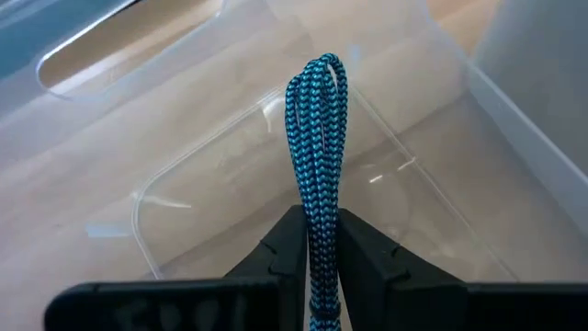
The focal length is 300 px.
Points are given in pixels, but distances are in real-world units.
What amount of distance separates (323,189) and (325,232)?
0.01m

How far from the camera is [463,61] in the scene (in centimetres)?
16.3

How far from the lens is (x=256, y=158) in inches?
6.08

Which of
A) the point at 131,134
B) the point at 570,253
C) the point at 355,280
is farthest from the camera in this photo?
the point at 131,134

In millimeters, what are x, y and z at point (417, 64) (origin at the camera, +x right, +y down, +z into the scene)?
(67, -58, 165)

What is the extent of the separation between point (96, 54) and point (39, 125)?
51mm

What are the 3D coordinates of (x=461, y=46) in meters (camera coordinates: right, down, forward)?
(0.093, -0.069, 0.166)

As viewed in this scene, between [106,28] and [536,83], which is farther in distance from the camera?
[106,28]

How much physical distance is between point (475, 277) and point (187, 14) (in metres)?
0.21

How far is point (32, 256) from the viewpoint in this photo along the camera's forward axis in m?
0.15

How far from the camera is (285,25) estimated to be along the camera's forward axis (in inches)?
6.93

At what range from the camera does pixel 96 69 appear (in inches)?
6.75

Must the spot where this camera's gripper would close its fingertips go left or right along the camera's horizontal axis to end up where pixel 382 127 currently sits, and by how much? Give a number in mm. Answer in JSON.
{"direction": "right", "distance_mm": 35}

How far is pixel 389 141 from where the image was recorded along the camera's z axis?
0.15m

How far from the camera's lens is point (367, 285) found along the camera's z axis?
0.230 feet

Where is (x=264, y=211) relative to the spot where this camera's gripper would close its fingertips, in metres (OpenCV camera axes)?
(-0.026, 0.002, 0.037)

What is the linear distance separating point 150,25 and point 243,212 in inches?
5.06

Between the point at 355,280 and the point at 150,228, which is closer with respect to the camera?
the point at 355,280

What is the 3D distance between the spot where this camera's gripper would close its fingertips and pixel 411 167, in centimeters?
6.4

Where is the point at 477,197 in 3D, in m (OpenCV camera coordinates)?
(0.087, 0.014, 0.142)

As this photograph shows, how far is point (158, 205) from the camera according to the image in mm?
150

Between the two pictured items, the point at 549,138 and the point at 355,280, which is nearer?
the point at 355,280

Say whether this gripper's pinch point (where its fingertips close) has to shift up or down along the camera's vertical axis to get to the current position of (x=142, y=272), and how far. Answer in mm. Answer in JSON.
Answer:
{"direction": "down", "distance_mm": 31}

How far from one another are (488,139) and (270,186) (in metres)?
0.11

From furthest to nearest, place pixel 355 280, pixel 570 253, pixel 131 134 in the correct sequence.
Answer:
1. pixel 131 134
2. pixel 570 253
3. pixel 355 280

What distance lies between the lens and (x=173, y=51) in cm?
17.5

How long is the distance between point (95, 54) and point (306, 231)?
0.561 ft
